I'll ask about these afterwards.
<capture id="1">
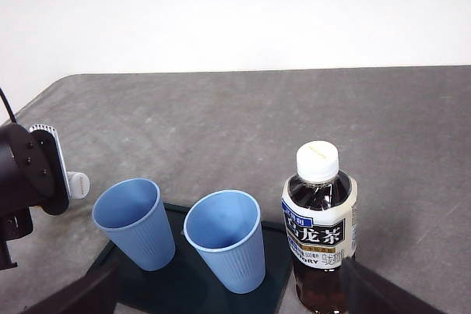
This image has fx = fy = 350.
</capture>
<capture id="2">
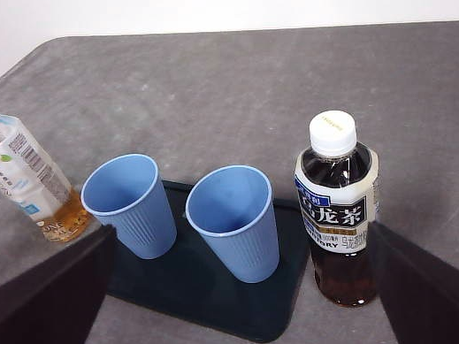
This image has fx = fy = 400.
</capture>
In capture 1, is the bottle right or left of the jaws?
right
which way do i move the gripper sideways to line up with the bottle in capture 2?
left
